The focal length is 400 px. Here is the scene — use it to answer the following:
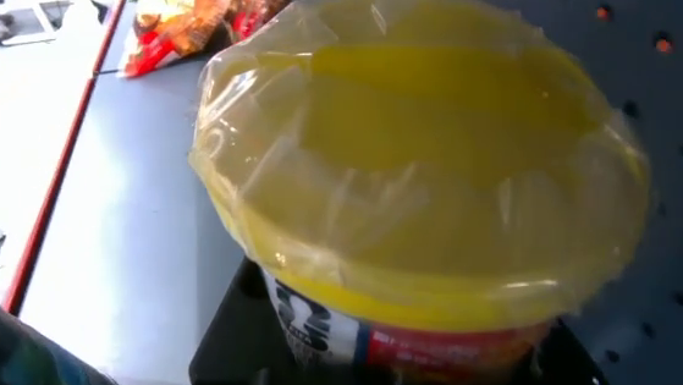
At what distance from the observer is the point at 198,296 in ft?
0.911

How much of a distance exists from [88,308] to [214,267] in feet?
0.288

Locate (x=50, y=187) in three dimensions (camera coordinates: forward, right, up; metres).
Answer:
(0.353, -0.263, 0.004)

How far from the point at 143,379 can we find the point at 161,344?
2.2 cm

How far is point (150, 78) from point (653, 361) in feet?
1.702

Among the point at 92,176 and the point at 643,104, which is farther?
the point at 92,176

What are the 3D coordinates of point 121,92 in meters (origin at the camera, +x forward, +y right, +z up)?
(0.459, -0.257, 0.117)

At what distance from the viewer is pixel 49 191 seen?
1.145 feet

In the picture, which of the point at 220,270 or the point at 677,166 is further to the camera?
the point at 220,270

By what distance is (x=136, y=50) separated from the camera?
482 millimetres

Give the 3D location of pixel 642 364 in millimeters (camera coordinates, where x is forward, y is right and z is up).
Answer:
(156, 116, -67)

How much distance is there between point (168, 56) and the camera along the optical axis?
49.1cm

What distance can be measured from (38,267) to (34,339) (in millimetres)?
155

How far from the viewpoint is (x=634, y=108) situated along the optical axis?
0.451 feet

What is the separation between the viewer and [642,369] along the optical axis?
15.7 cm

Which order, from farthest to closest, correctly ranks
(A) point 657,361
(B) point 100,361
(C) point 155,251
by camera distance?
(C) point 155,251 → (B) point 100,361 → (A) point 657,361

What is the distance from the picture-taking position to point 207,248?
0.305m

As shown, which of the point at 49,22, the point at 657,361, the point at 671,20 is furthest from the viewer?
the point at 49,22

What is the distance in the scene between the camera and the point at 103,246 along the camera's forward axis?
307 millimetres

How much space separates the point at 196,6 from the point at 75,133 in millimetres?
198

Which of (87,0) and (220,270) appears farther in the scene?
(87,0)

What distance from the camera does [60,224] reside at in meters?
0.322

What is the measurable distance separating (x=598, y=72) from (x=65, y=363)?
258mm
